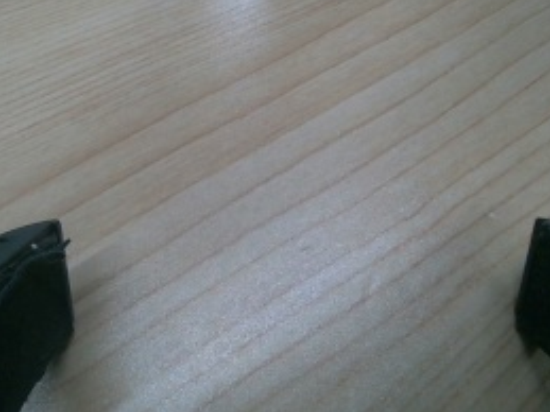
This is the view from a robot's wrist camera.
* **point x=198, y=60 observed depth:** 5.1 inches.
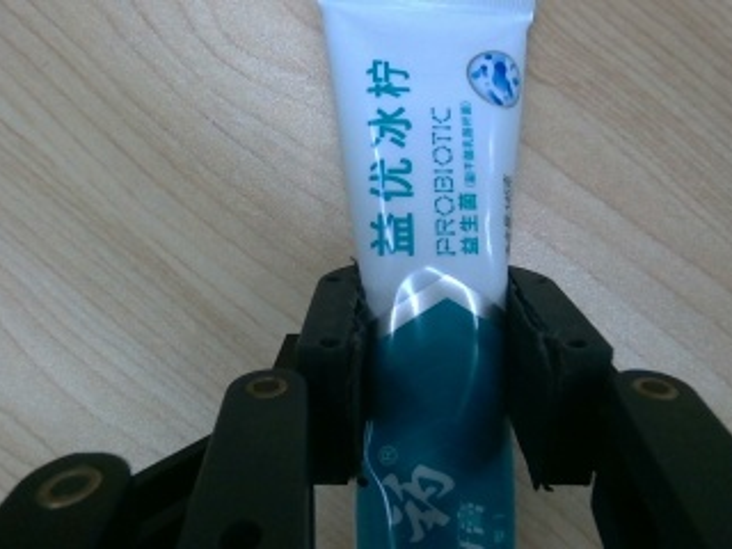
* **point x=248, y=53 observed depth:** 4.5 inches.
